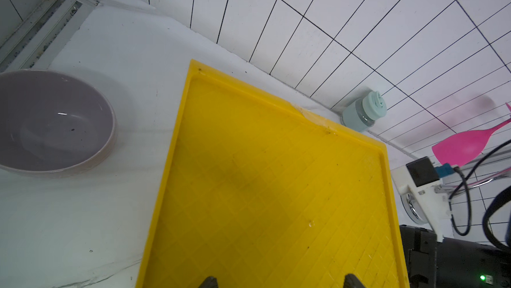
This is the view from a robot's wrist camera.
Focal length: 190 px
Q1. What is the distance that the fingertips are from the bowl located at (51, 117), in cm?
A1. 34.1

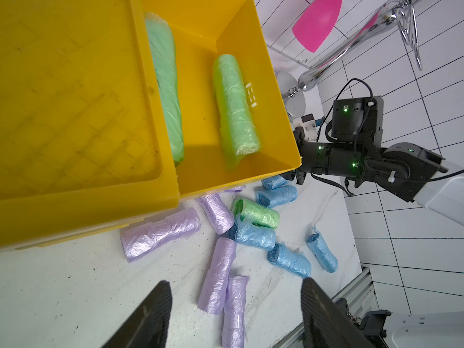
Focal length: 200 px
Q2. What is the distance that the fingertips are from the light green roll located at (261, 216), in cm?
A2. 31.1

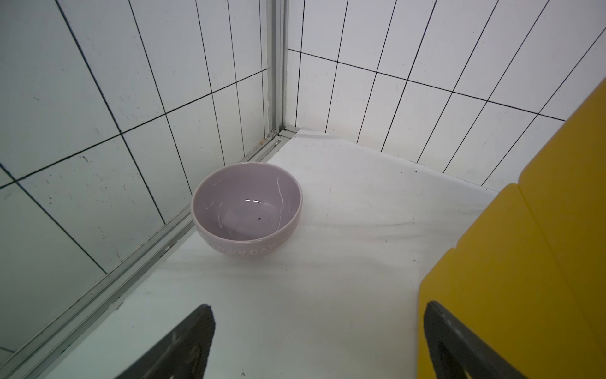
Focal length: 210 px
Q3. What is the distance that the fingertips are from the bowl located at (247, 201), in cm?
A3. 20.4

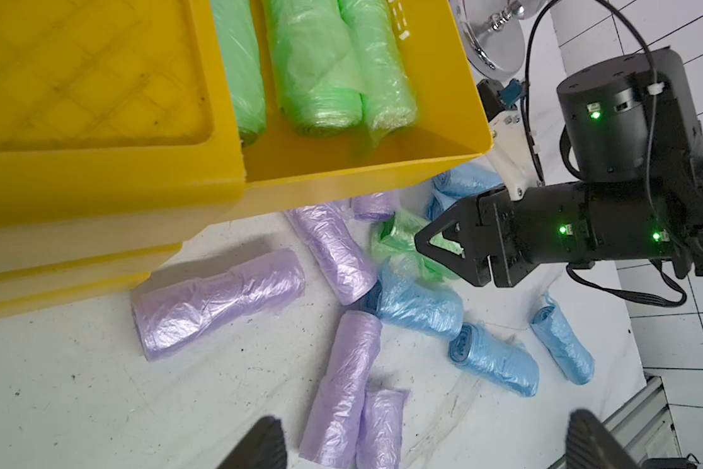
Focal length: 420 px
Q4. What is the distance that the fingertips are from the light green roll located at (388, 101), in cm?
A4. 16.2

